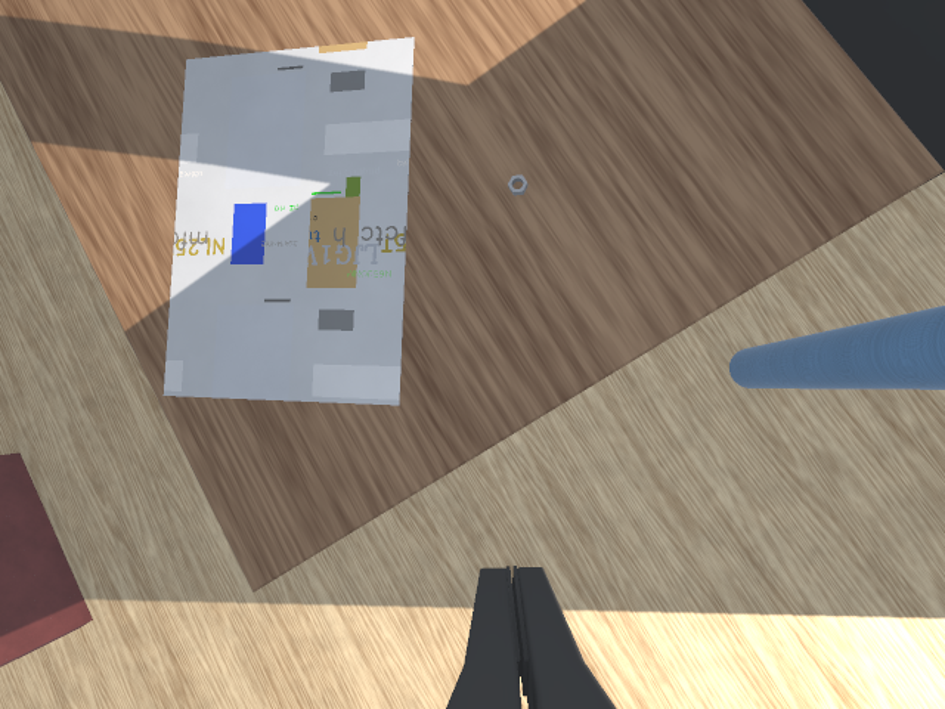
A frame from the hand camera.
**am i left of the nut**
yes

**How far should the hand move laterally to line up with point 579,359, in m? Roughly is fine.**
Around 0.07m to the right.

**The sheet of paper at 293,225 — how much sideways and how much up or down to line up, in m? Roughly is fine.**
Correction is 0.15m to the left and 0.05m up.

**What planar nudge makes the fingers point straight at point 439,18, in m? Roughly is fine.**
0.03m to the left and 0.20m up.

